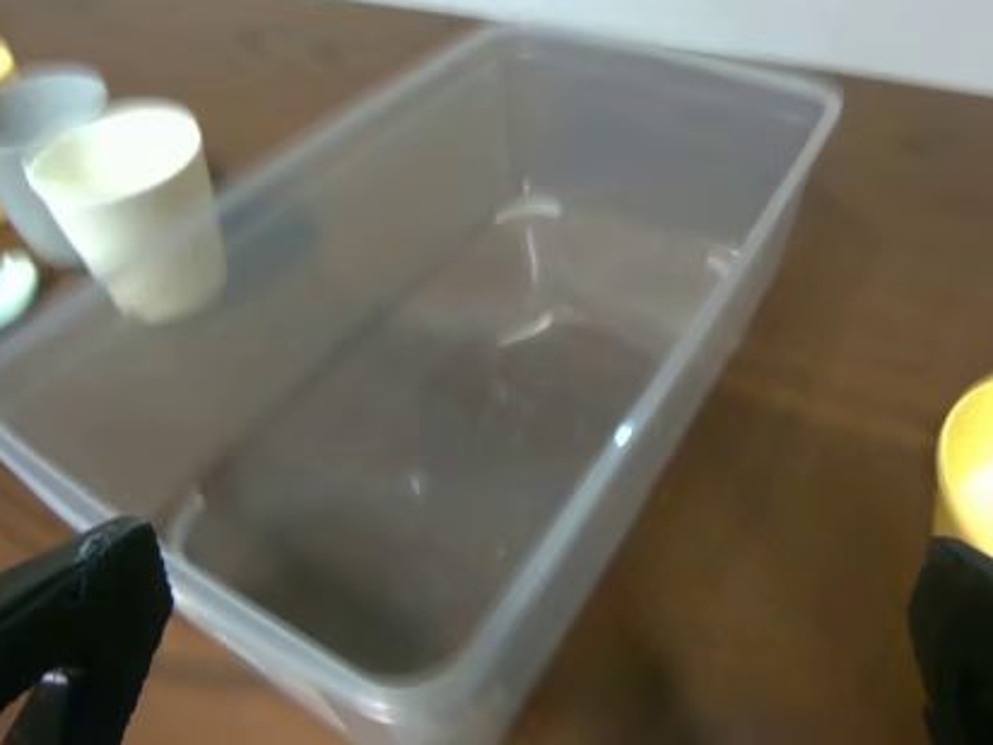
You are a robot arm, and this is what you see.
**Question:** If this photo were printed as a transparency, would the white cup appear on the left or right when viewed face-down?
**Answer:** Right.

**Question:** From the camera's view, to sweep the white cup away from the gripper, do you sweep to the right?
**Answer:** No.

